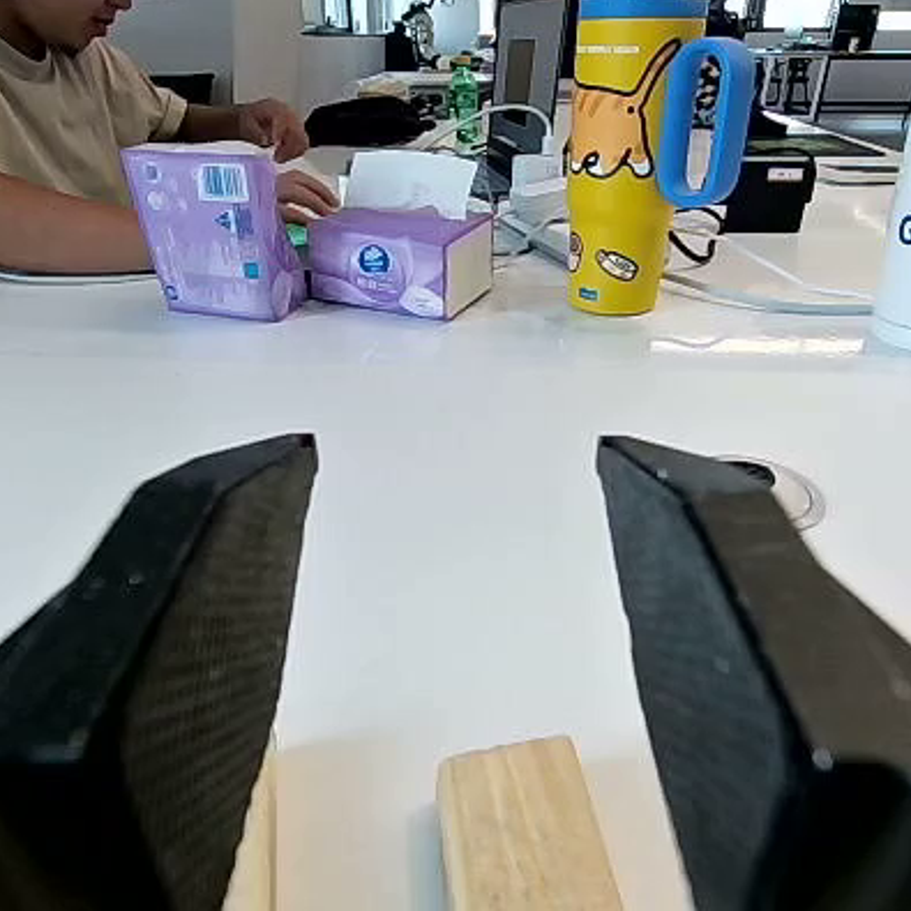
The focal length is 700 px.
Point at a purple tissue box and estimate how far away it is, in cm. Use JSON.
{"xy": [411, 264], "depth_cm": 50.8}
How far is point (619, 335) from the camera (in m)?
0.489
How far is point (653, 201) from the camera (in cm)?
48.3
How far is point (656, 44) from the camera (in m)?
0.437
